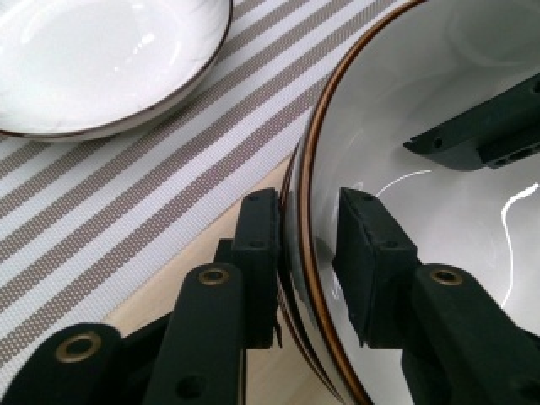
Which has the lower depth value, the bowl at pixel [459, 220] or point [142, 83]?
the bowl at pixel [459, 220]
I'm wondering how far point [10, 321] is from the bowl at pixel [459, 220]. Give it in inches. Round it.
8 inches
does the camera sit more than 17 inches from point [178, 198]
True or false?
false
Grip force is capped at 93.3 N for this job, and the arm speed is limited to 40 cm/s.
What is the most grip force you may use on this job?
The grip force is capped at 93.3 N.
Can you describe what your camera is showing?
Black gripper fingers are positioned on either side of the rim of a large white dish with a brown edge, with another white dish resting on a striped mat nearby.
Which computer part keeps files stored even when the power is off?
The storage drive
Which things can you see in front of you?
White dishes, striped mat, black gripper fingers, light tabletop
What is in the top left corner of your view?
It is a white dish with a dark brown rim.
